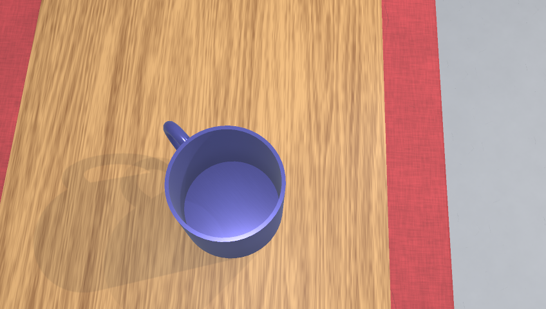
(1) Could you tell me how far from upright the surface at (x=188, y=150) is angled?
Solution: 0 degrees
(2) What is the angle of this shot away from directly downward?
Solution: 19 degrees
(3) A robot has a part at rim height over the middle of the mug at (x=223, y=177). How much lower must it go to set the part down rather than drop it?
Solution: 75 mm
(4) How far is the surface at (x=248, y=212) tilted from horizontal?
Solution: 0 degrees
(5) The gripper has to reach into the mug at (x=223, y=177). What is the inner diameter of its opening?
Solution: 83 mm
